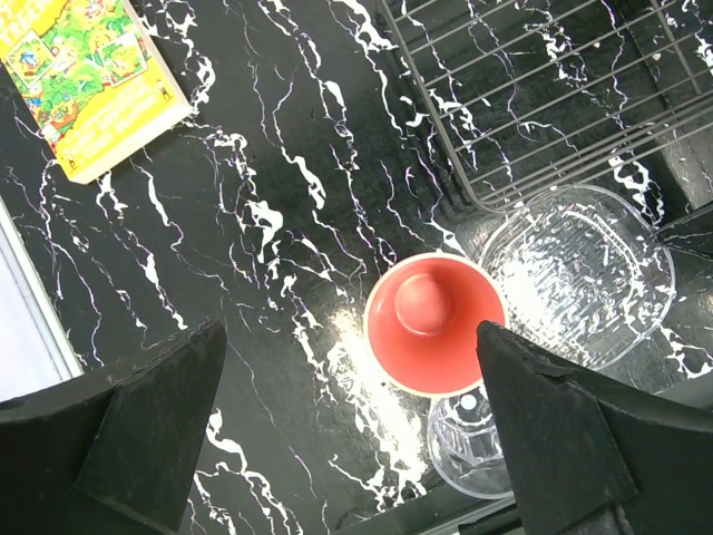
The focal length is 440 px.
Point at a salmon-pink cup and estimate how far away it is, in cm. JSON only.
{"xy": [427, 307], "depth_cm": 38.4}
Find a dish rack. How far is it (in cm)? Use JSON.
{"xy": [548, 94], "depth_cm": 37.1}
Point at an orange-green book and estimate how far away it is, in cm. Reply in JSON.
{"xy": [95, 83], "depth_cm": 39.3}
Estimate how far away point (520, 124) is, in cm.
37.5
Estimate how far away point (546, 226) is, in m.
0.374
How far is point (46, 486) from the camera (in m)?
0.064
